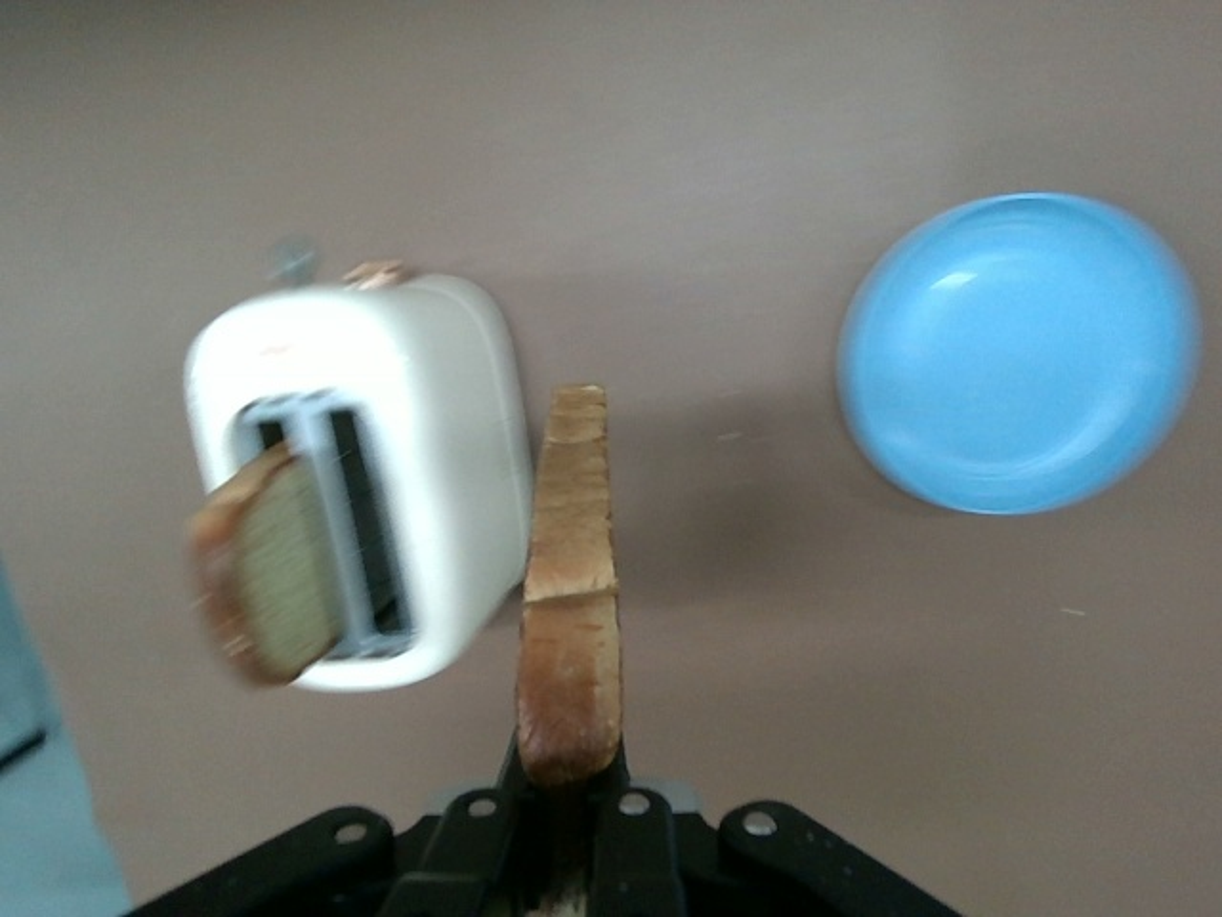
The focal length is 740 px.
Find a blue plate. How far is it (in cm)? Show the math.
Pixel: (1020, 339)
Opposite edges: (1018, 195), (1018, 512)
Span in the image = 512 − 195 = 317 px
True span ≈ 19.7 cm
Distance = focal length × true span / span in the image = 740 × 19.7 / 317 = 46.0 cm
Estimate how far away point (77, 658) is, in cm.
63.6
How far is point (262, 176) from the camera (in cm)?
51.1
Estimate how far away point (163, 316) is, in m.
0.547
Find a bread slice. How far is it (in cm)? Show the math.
Pixel: (256, 539)
Opposite edges: (241, 469), (288, 680)
Span in the image = √((288 − 241)² + (680 − 469)²) = 216 px
True span ≈ 10.5 cm
Distance = focal length × true span / span in the image = 740 × 10.5 / 216 = 36.0 cm
